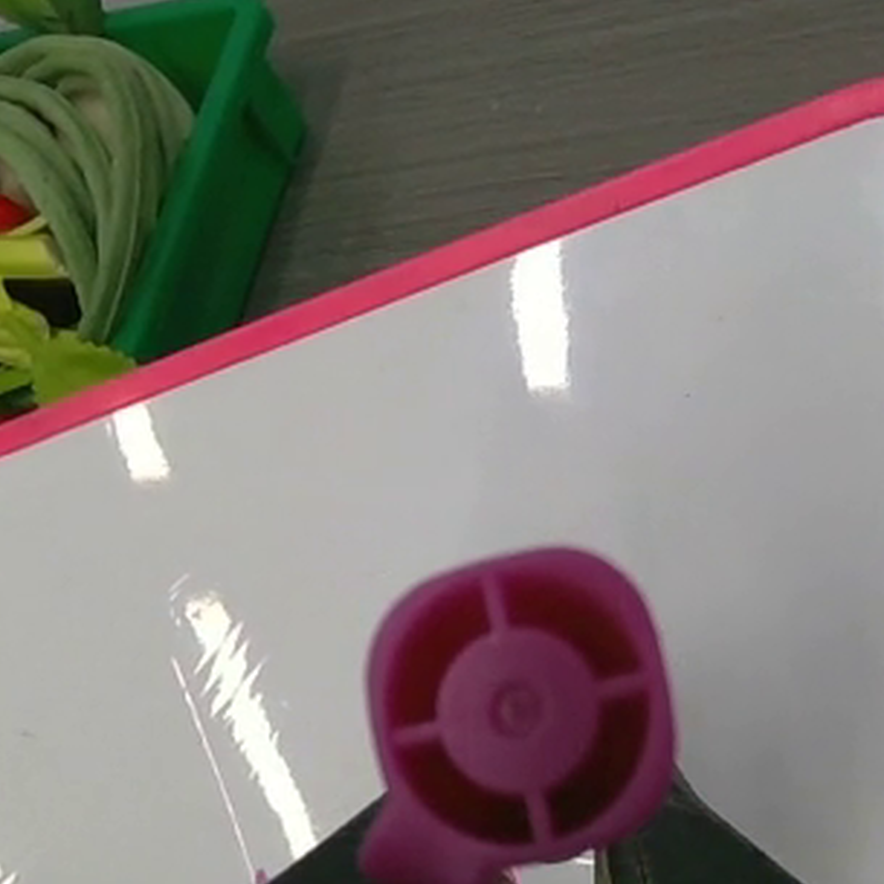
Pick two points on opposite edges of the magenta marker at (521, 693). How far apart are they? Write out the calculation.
True size ~ 1.9 cm
Edge pixels: (514, 864), (528, 555)
Size in the image = sqrt((528 - 514)**2 + (864 - 555)**2) = 309 px
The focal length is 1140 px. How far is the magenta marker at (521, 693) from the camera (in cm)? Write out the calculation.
Depth = focal length * true size / size in the image = 1140 * 1.9 / 309 = 7.0 cm
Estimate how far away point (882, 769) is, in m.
0.194
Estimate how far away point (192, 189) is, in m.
0.418
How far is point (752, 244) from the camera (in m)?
0.185
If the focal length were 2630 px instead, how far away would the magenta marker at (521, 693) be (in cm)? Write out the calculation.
Depth = focal length * true size / size in the image = 2630 * 1.9 / 309 = 16.2 cm
